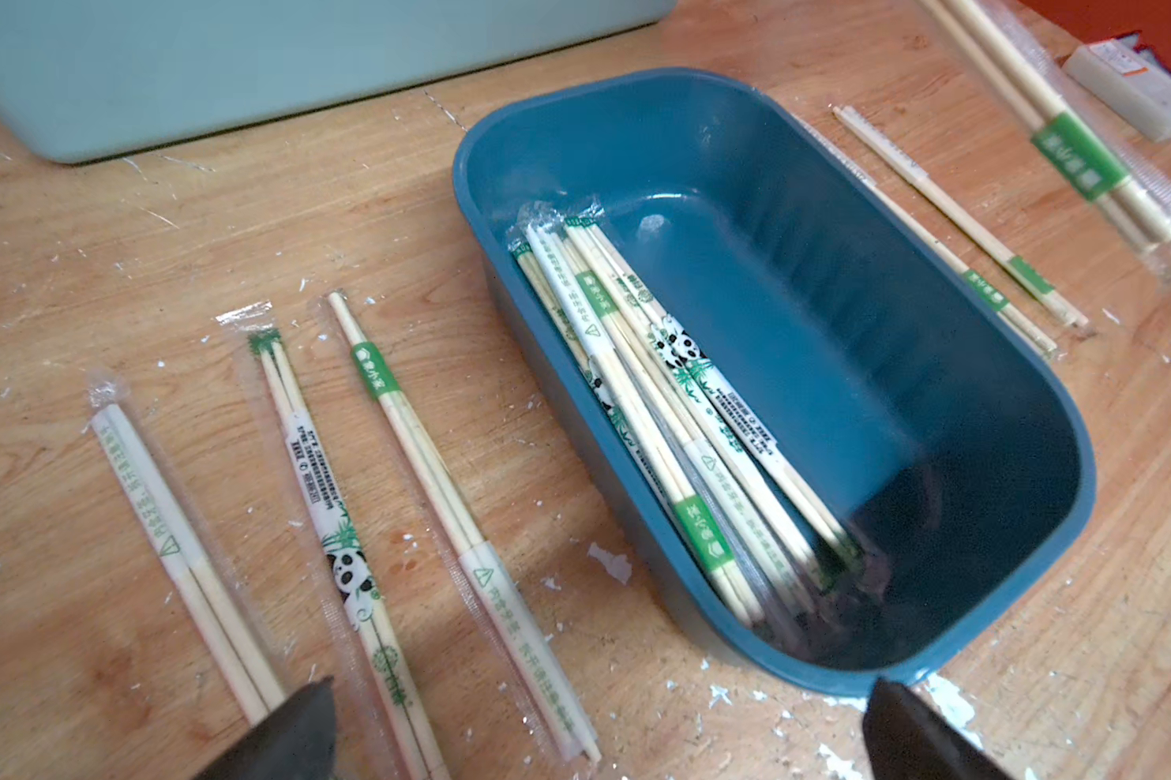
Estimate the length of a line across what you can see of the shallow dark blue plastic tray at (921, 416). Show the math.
Physical size ≈ 24.1 cm
Opposite edges: (485, 119), (990, 623)
Size in the image = √((990 - 485)² + (623 - 119)²) = 713 px
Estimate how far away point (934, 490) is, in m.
0.233
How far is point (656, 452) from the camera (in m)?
0.216
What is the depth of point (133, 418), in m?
0.209
